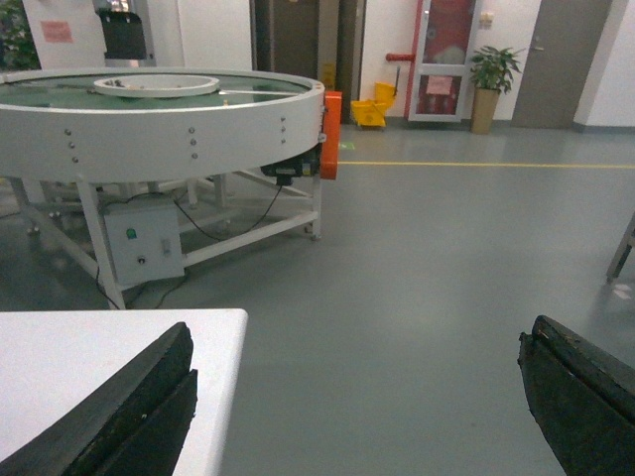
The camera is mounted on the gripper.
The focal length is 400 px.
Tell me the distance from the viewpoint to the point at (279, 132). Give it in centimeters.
161.1
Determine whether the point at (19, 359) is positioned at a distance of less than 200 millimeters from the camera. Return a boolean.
False
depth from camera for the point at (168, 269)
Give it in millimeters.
1646
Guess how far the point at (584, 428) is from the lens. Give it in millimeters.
79
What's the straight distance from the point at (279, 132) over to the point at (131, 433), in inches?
63.8
